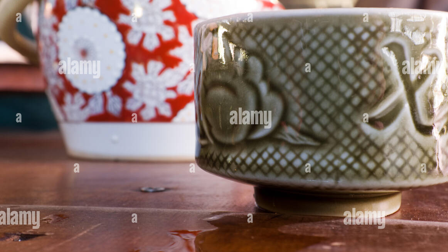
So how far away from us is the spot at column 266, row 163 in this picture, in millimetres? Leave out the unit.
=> 202
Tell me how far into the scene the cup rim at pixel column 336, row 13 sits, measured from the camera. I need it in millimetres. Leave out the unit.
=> 195
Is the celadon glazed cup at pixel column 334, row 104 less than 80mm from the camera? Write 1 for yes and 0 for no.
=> 0
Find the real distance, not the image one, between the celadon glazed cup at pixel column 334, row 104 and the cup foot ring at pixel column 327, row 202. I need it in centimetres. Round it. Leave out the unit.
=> 3
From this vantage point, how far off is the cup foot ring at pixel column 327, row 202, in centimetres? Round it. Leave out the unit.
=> 21
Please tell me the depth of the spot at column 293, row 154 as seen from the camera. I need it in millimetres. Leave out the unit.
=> 200
